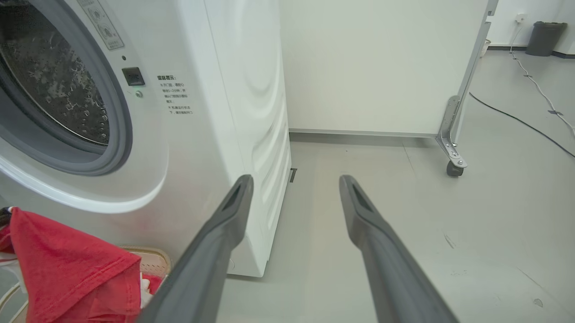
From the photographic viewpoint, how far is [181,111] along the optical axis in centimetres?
25.7

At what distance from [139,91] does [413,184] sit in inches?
30.89

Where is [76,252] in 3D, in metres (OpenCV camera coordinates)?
(-0.276, 0.099, 0.275)

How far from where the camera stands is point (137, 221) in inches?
16.43

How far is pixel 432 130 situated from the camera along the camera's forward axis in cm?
82.7

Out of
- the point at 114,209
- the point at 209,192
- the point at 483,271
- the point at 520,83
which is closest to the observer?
the point at 209,192

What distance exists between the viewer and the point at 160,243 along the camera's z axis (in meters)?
0.461

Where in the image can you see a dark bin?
[543,37]

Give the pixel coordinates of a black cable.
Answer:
[516, 119]

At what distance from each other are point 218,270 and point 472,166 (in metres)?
1.011

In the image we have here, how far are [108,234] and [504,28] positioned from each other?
3718mm

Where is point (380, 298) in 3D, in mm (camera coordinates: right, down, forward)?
(27, 35, 63)

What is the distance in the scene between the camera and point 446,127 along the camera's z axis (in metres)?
0.806

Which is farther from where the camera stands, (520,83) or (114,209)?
(520,83)

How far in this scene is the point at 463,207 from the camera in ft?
2.113

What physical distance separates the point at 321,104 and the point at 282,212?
0.447 m

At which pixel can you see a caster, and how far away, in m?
(451, 167), 0.737 m

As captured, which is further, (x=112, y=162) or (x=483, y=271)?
(x=483, y=271)

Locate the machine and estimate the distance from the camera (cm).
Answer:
(202, 135), 27.3 cm

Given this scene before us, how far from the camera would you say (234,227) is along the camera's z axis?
8.2 centimetres

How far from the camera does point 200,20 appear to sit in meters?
0.226
